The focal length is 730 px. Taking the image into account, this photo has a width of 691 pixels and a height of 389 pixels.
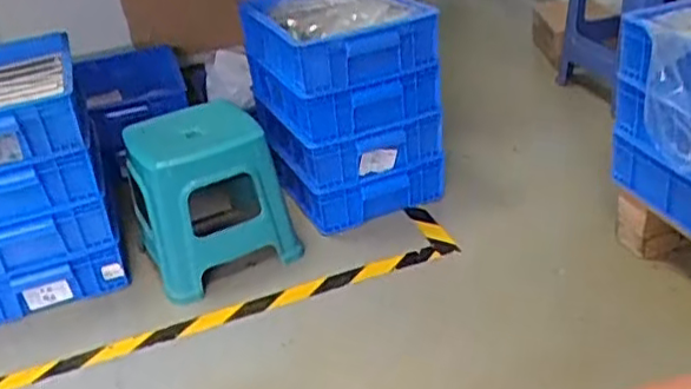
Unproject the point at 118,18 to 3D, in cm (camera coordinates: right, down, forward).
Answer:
(-54.1, -42.0, 172.8)

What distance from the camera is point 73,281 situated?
4.264ft

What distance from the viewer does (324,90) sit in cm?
126.1

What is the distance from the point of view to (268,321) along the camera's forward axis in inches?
48.53

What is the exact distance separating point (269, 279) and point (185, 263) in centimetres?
18.5

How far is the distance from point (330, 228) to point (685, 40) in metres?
0.689

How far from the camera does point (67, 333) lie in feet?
4.411

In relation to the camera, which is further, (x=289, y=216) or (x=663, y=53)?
(x=289, y=216)

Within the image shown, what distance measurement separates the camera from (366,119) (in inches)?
52.23

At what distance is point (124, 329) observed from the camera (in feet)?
4.373

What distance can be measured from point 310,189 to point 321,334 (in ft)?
0.916

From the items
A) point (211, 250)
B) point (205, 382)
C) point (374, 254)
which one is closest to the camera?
point (205, 382)

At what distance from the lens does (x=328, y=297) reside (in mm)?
1301

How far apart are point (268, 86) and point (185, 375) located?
0.555 metres

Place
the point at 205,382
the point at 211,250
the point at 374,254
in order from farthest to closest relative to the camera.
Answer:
the point at 374,254, the point at 211,250, the point at 205,382

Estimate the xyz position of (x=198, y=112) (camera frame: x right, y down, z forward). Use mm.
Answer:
(-259, -145, 1280)

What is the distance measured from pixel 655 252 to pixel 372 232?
0.522 metres

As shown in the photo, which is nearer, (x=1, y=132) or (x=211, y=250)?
(x=1, y=132)

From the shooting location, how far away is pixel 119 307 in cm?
131.9

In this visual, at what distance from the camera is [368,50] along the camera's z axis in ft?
3.951

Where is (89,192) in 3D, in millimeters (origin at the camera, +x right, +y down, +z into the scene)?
(-435, -3, 1230)

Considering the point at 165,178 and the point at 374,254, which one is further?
the point at 374,254

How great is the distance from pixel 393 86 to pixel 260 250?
0.381 meters
